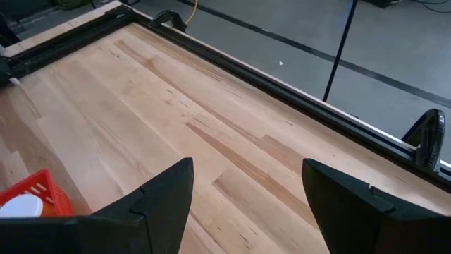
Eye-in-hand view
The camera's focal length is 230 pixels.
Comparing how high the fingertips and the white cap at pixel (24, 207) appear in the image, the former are higher.
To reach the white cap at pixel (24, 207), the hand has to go left.
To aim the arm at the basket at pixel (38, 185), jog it 249 millimetres left and 111 millimetres down.
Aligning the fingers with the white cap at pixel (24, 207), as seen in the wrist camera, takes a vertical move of 109 millimetres down.
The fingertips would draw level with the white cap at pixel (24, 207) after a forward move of 101 millimetres.
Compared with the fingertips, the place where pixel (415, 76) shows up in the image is higher.
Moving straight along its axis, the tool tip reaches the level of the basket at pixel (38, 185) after 141 millimetres.
